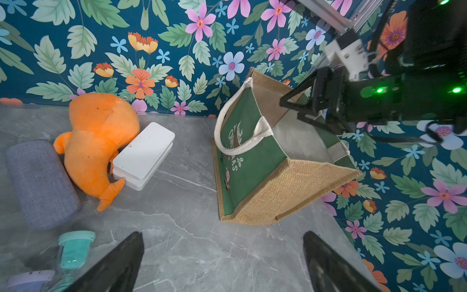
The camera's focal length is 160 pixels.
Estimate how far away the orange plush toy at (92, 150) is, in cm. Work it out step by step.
True size ≈ 18.0 cm
Endpoints: (82, 189), (108, 94)
Apparent size = √((108 − 82)² + (189 − 94)²) = 98 px
Distance from the camera = focal length × true size / apparent size = 160 × 18.0 / 98 = 29.4 cm
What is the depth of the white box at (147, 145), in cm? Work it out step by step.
True size ≈ 13.6 cm
Endpoints: (125, 178), (162, 126)
Apparent size = √((162 − 125)² + (178 − 126)²) = 64 px
Distance from the camera = focal length × true size / apparent size = 160 × 13.6 / 64 = 34.0 cm
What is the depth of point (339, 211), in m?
0.621
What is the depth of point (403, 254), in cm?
48.3
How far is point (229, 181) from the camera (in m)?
0.382
